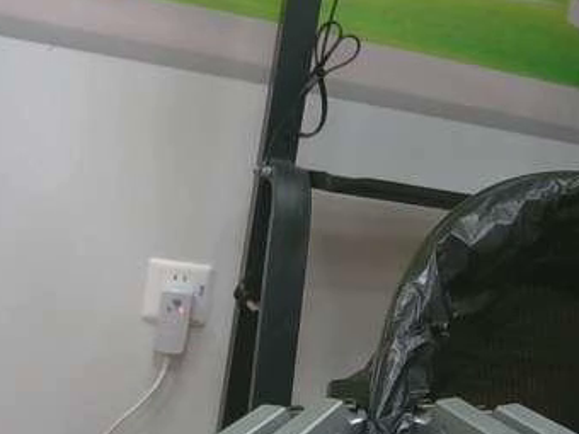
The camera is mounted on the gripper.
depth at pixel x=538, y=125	1.011 metres
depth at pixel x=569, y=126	1.021 metres
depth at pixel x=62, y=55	0.889 metres
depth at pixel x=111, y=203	0.917 metres
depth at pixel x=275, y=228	0.692 metres
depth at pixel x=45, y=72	0.888 metres
